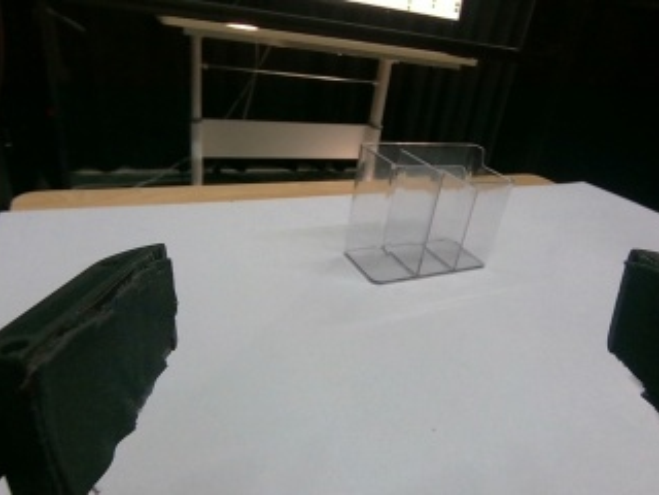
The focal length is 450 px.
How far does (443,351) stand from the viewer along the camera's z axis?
11.81 inches

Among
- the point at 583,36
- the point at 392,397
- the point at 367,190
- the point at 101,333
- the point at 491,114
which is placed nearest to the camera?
the point at 101,333

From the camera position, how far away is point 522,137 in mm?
1580

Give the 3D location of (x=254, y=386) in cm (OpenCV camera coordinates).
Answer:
(-4.2, 7.8, 25.4)

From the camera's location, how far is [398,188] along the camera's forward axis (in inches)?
12.97

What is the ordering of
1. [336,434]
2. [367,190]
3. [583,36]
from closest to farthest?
[336,434]
[367,190]
[583,36]

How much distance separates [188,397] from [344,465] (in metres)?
0.090

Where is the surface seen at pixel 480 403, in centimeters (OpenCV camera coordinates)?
(9.1, 9.3, 26.2)

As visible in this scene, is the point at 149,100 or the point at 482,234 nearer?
the point at 482,234

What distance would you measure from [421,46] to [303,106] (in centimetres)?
93.5

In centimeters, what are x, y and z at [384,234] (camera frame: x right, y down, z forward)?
(4.3, -1.0, 34.8)

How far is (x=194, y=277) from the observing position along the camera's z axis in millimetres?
343

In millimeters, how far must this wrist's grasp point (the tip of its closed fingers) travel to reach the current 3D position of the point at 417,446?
155

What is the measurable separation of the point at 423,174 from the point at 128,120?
1939 mm

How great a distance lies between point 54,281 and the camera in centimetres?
31.6

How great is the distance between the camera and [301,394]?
25.3cm

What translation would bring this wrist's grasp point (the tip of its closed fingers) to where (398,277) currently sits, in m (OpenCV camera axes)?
(0.043, 0.017, 0.260)

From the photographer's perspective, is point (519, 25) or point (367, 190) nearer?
point (367, 190)

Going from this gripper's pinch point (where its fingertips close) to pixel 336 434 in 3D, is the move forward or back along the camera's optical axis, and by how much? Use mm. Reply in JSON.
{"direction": "forward", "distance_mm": 119}

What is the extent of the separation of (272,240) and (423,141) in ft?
7.471

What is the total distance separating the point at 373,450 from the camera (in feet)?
0.739

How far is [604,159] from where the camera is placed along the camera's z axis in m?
1.366

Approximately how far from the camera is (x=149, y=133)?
2.025 meters

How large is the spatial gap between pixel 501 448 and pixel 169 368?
0.189 meters

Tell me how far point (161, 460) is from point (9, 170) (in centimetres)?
140.0

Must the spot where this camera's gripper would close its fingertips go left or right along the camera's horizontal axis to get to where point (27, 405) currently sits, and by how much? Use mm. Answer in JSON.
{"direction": "left", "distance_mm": 52}

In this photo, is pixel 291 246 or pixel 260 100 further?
pixel 260 100
